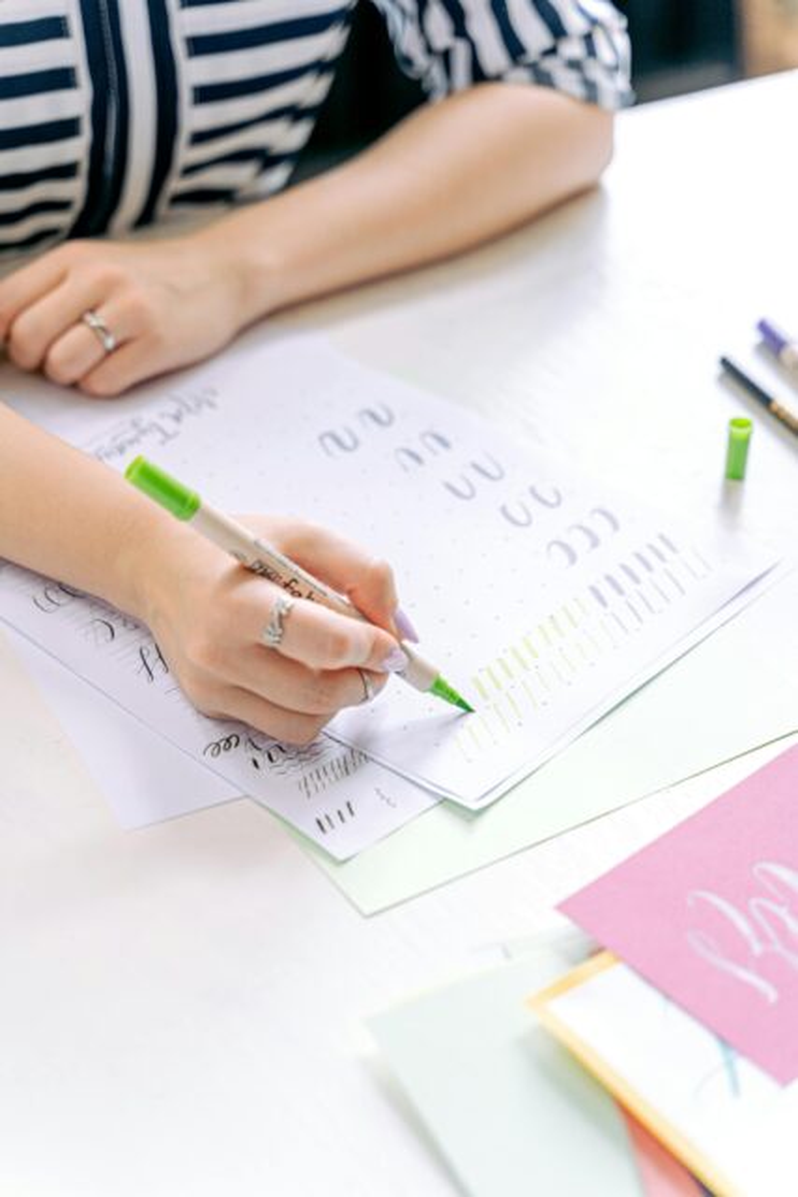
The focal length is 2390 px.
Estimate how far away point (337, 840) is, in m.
0.821
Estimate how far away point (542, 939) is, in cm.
78.3
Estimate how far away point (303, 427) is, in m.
1.013
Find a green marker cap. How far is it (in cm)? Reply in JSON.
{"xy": [163, 489], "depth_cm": 79.0}
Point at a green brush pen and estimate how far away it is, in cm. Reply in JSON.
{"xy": [271, 565], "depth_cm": 84.4}
